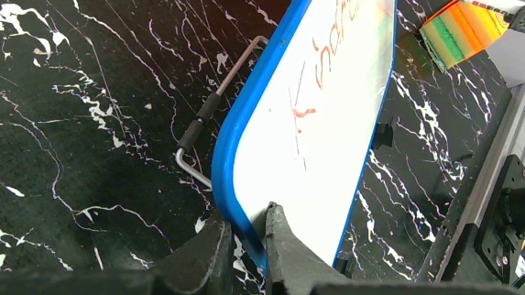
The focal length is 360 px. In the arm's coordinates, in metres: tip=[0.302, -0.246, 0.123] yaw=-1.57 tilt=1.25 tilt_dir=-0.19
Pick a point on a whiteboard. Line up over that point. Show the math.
Whiteboard: pixel (298, 129)
Going straight down, the gripper lands at: (246, 213)
Offset right in the picture: about 0.015 m
Offset up in the picture: about 0.035 m
Picture right, in the arm's axes = (cos(yaw), sin(yaw)) = (cos(-1.57), sin(-1.57)) = (0.001, -1.000)
Picture up, in the arm's axes = (-sin(yaw), cos(yaw)) = (1.000, 0.001)
Move = offset right * picture right + offset up * picture up = 0.015 * (0.001, -1.000) + 0.035 * (1.000, 0.001) = (0.035, -0.015) m
New position = tip + move = (0.302, -0.246) + (0.035, -0.015) = (0.337, -0.261) m
Length of the move = sqrt(0.035^2 + (-0.015)^2) = 0.038 m
Lined up already (within 0.02 m)? 0.038 >= 0.02, so no
